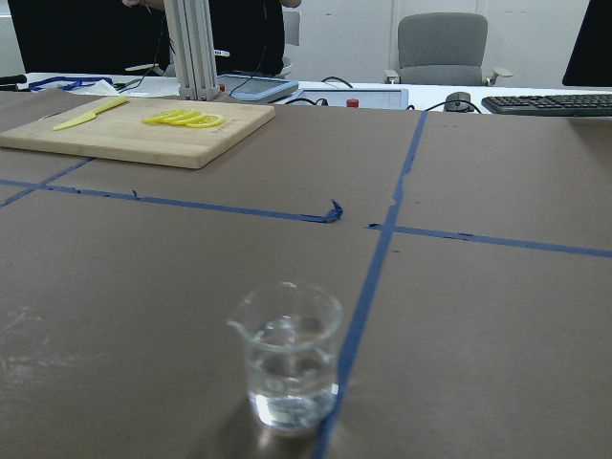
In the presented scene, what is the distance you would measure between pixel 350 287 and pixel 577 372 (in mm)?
148

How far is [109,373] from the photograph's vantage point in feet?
0.85

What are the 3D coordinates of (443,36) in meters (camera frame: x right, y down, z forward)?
(0.678, -0.953, 2.203)

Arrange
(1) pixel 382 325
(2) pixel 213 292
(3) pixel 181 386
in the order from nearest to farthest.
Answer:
1. (3) pixel 181 386
2. (1) pixel 382 325
3. (2) pixel 213 292

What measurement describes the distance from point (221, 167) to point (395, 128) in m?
0.27

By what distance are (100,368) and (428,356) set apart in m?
0.20

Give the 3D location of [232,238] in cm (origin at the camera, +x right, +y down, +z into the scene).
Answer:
(-6.6, 0.9, 39.1)

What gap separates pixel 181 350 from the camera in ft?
0.90

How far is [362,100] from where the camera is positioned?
108.5 centimetres

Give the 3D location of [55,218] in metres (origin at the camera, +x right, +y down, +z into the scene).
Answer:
(-0.246, -0.009, 0.433)

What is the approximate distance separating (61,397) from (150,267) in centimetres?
12.7

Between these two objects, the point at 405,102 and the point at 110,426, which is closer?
the point at 110,426

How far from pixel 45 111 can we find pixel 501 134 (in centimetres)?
76.9

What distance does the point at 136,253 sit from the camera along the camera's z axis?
1.224 feet

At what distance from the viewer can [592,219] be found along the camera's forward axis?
40.2cm

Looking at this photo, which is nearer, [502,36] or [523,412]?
[523,412]

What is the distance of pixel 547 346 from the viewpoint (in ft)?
0.88

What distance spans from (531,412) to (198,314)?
0.683 ft

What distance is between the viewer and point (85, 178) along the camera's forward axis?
52.0 centimetres

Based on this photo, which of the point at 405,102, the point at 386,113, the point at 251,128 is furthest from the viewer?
the point at 405,102

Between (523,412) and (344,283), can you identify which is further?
(344,283)

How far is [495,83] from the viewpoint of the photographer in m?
2.33

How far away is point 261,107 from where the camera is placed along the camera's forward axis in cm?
70.8
